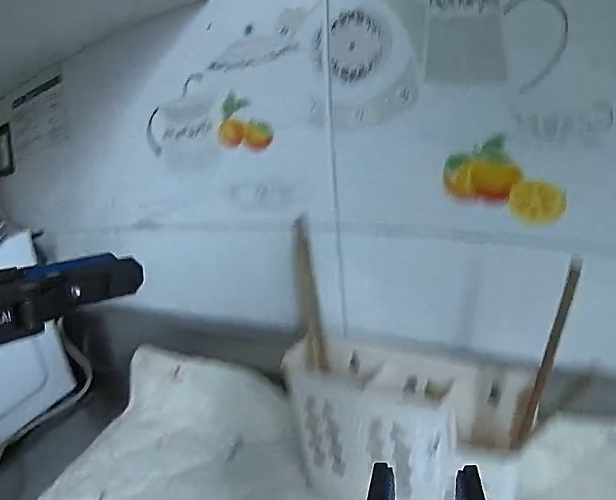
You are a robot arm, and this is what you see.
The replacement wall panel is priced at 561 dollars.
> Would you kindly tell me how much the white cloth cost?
I can't tell from the photo.
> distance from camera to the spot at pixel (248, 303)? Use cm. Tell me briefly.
Roughly 53.3 cm.
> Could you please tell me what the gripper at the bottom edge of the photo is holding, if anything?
The gripper doesn't appear to be holding anything.
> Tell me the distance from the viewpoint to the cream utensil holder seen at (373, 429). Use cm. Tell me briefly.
I'd estimate 33.5 cm.
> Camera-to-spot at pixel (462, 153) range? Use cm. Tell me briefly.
It's about 37.2 cm away.
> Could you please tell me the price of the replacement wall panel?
561 dollars
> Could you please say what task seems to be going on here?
The robot may be working with the basket and the sticks in it, though the exact task isn't clear.
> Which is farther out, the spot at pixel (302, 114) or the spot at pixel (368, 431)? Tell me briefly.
I think the spot at pixel (302, 114).
